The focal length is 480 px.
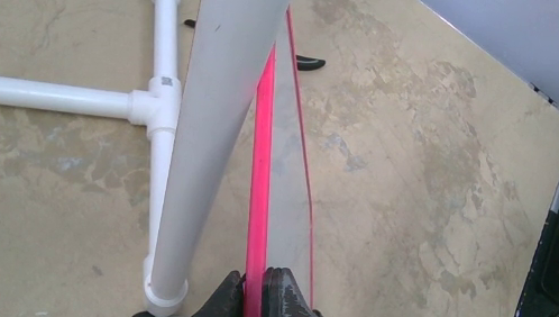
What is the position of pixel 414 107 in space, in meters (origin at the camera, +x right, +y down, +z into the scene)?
(0.181, -0.067, 0.647)

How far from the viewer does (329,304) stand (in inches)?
18.10

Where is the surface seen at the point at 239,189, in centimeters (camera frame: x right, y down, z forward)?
(-4.0, 3.2, 49.4)

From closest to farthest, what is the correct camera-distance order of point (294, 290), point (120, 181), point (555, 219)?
point (294, 290) → point (120, 181) → point (555, 219)

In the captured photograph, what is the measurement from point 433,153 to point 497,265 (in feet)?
0.52

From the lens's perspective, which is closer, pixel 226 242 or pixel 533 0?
pixel 226 242

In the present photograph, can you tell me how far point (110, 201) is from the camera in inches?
17.42

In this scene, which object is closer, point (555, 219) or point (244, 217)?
point (244, 217)

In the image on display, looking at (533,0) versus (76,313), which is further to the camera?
(533,0)

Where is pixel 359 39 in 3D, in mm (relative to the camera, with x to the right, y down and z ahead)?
(111, -162, 680)

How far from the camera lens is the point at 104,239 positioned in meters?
0.42

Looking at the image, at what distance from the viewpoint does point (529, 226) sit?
60.3 cm

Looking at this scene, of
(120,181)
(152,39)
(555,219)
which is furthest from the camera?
(555,219)

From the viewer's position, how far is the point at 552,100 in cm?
81.4

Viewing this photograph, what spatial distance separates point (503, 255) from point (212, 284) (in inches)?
13.93

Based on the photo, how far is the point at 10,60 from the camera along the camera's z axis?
487 millimetres

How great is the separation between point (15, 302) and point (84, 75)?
0.24 m

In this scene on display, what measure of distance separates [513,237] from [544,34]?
362 millimetres

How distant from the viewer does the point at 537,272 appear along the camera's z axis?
1.843ft

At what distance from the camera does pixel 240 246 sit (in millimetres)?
462

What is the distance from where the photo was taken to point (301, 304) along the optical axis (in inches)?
4.34

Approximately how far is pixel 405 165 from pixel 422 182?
0.03 meters

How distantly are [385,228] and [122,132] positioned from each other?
0.29 metres
